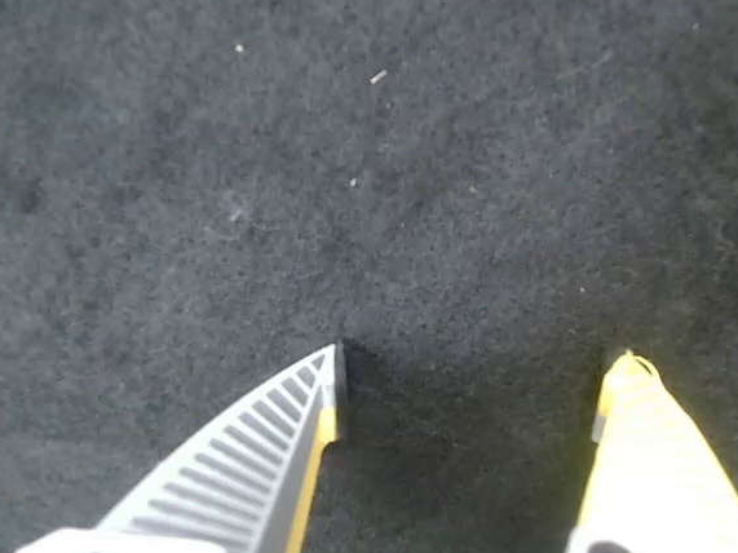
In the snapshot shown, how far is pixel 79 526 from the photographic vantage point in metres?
0.14

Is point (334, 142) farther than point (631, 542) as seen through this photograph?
Yes

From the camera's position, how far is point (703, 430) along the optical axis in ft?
0.41

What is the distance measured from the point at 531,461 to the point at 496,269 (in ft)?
0.15

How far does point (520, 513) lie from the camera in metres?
0.13

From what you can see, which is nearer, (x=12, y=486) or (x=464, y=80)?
(x=464, y=80)

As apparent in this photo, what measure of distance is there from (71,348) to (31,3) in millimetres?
72

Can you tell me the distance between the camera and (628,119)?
4.47 inches

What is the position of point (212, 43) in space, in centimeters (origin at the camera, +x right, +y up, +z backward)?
(-3.1, 4.6, -11.7)

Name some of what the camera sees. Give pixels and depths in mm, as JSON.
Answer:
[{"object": "black cloth", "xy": [387, 167], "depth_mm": 119}]

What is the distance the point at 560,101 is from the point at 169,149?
0.08 metres

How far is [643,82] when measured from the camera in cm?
11.2

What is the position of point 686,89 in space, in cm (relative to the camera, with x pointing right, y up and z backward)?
(6.1, 3.6, -11.1)

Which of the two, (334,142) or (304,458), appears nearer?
(304,458)

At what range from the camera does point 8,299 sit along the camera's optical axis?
0.432 ft

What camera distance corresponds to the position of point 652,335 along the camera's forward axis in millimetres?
123

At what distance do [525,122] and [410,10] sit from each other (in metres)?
0.03

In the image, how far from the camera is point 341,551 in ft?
0.46
